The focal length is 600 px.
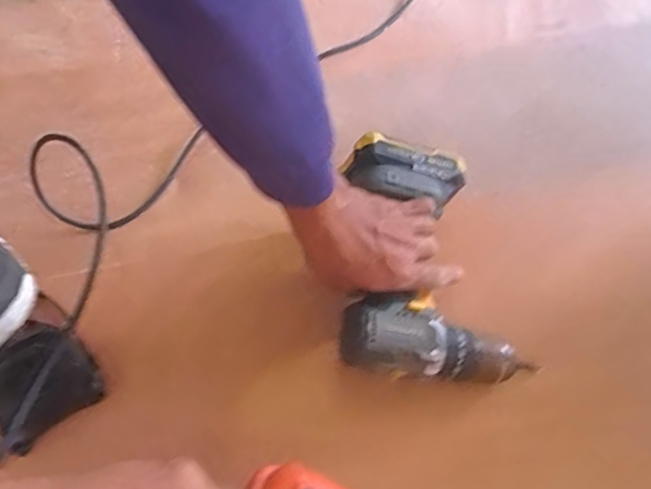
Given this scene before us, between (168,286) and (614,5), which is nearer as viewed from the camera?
(168,286)

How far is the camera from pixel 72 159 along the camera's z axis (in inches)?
27.41

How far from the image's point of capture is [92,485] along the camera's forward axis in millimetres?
275

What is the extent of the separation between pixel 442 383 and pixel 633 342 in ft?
0.65

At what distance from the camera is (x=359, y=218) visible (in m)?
0.47

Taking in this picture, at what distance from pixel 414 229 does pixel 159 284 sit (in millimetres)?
264

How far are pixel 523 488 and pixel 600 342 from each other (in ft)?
0.52

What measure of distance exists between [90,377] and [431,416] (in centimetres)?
29.8

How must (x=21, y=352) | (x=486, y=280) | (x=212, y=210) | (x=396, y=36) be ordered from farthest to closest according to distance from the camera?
1. (x=396, y=36)
2. (x=212, y=210)
3. (x=486, y=280)
4. (x=21, y=352)

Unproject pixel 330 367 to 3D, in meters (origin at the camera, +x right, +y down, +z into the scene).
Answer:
(0.005, 0.113, 0.547)

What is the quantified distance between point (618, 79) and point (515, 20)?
0.17 meters

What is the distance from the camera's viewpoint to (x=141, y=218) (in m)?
0.66

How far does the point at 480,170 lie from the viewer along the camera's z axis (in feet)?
2.25

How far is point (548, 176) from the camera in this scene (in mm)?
696

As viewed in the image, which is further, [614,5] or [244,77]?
[614,5]

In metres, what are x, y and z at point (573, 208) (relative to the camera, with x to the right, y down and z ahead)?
(0.276, -0.040, 0.665)

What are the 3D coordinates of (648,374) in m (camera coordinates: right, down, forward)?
(0.305, 0.123, 0.564)

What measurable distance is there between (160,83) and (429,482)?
609 mm

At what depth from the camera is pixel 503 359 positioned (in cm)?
52.4

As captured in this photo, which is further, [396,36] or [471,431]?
[396,36]

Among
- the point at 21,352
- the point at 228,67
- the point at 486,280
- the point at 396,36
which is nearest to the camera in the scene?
the point at 228,67

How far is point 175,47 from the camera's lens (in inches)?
11.35

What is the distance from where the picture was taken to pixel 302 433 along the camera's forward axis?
520 mm
